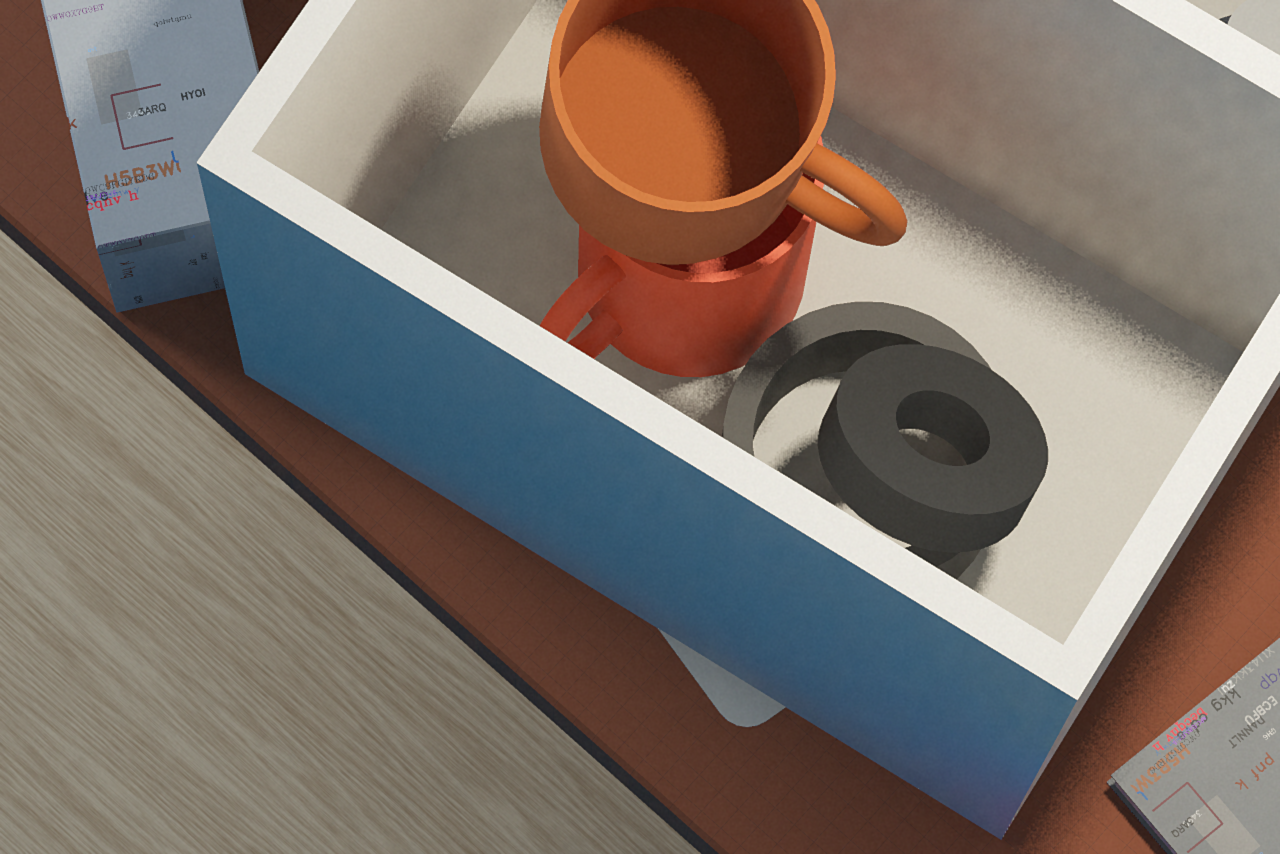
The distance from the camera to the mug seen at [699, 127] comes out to 1.42 metres.
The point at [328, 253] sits 1.31 metres from the camera.
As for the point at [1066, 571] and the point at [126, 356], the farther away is the point at [126, 356].
